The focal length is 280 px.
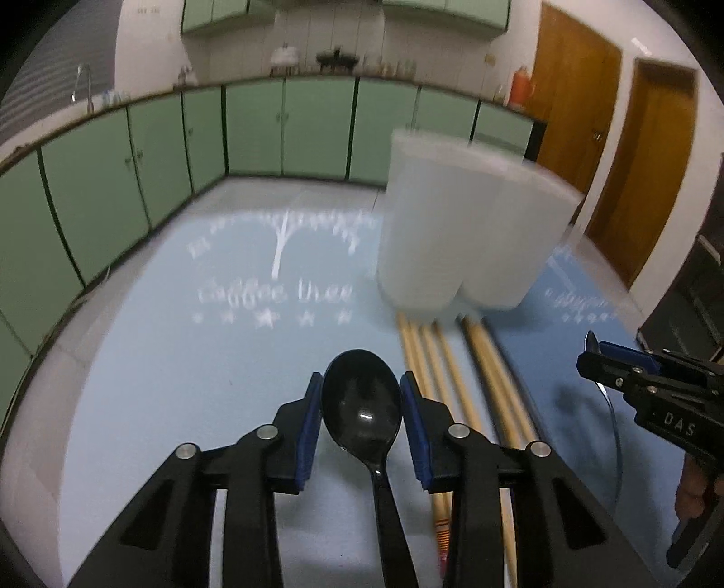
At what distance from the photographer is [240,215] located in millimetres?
294

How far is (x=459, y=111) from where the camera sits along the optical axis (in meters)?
1.256

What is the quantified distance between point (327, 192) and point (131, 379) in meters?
1.667

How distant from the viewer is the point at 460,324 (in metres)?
0.211

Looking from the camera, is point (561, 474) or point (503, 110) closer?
point (561, 474)

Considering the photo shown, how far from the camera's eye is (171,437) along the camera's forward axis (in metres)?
0.119

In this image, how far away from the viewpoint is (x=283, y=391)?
0.154 metres

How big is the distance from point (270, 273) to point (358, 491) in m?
0.181

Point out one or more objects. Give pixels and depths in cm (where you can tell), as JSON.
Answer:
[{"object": "light blue mat", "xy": [159, 385], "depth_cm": 14.1}, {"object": "black plastic spoon", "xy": [362, 403], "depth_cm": 10.6}, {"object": "sink tap", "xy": [90, 103]}, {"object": "white two-compartment utensil holder", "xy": [471, 234], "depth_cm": 17.0}]

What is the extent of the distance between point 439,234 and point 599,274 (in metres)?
2.066

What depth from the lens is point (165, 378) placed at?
5.71 inches

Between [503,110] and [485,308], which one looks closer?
[485,308]

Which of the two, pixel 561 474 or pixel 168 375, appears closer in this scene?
pixel 561 474

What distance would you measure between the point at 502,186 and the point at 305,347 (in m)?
0.163

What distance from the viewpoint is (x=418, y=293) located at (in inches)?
8.15

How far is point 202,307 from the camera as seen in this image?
0.630ft

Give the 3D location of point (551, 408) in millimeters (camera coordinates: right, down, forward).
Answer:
(139, 74, 159)

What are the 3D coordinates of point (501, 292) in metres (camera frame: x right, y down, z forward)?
(0.120, -0.013, 0.216)
